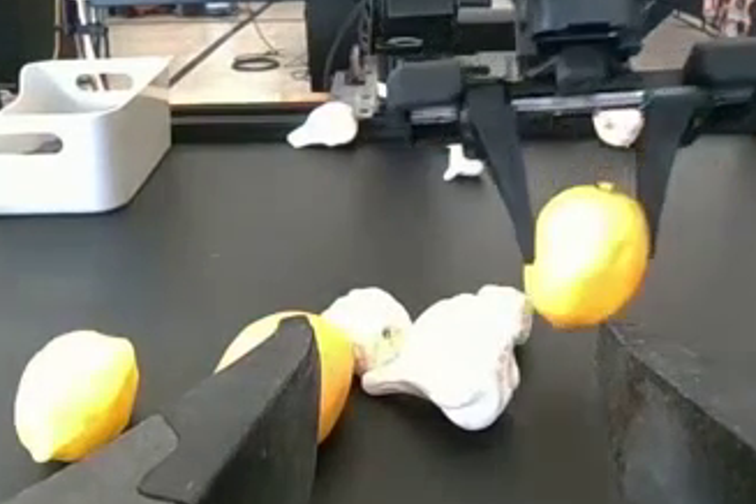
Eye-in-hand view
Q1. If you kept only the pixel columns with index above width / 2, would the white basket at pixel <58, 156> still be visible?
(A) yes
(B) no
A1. B

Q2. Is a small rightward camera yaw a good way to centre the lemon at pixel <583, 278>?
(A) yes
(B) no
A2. A

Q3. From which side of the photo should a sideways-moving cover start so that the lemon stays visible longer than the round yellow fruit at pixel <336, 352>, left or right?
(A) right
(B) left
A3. B

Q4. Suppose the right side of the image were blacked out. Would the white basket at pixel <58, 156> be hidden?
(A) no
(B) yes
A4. A

